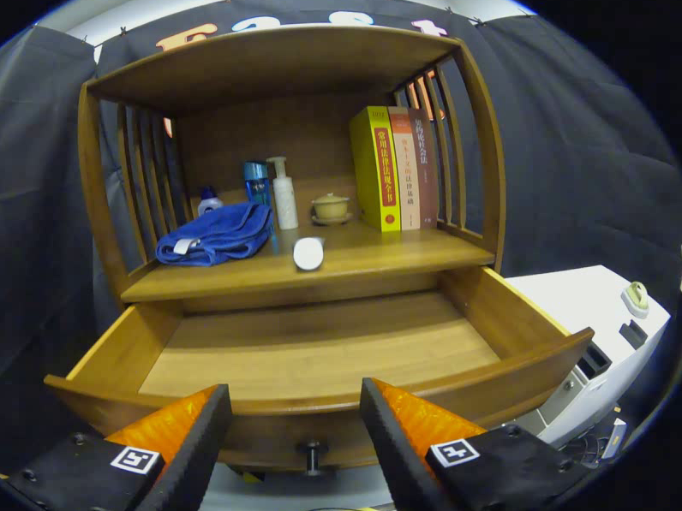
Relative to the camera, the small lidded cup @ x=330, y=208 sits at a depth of 57.4 centimeters.
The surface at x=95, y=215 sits 26.8 centimeters from the camera.
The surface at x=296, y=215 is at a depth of 61.6 centimeters.
